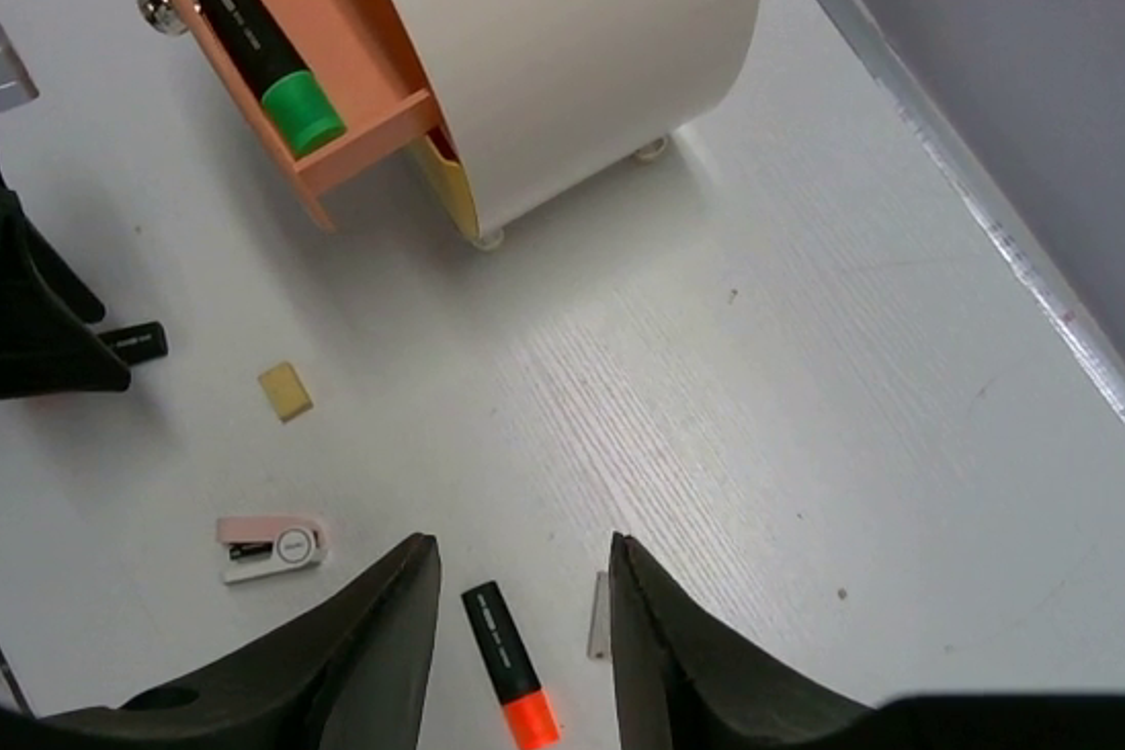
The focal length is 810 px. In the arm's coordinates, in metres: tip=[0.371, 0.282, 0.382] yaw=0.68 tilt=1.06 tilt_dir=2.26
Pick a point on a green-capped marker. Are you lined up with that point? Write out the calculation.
Green-capped marker: pixel (267, 56)
Going straight down, the gripper lands at: (556, 583)
Gap right in the image ≈ -0.127 m
Gap up in the image ≈ 0.230 m
Image right, in the arm's axes = (cos(yaw), sin(yaw)) = (cos(0.68), sin(0.68)) = (0.778, 0.629)
Image up, in the arm's axes = (-sin(yaw), cos(yaw)) = (-0.629, 0.778)
Move = gap right × image right + gap up × image up = -0.127 × (0.778, 0.629) + 0.230 × (-0.629, 0.778) = (-0.243, 0.099) m
Goal = tip + move = (0.371, 0.282) + (-0.243, 0.099) = (0.128, 0.381) m
Distance to move = √((-0.243)² + 0.099²) = 0.262 m
Lined up (within 0.02 m)? 0.262 ≥ 0.02, so no
